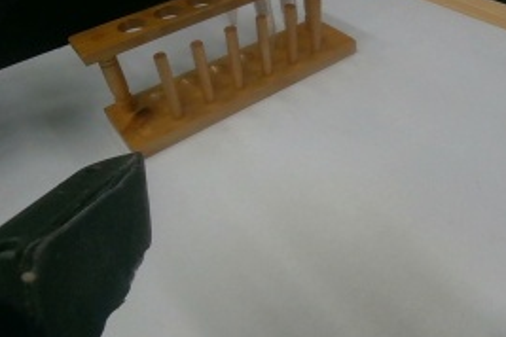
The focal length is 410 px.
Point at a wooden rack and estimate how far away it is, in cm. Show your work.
Location: (158, 114)
Opposite edges: (114, 94), (321, 16)
Span in pixels = √((321 - 114)² + (94 - 16)²) = 221 px
True span ≈ 20.2 cm
Distance from the camera = focal length × true span / span in pixels = 410 × 20.2 / 221 = 37.5 cm
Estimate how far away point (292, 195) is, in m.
0.297
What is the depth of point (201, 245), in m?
0.270
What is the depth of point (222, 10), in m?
0.341
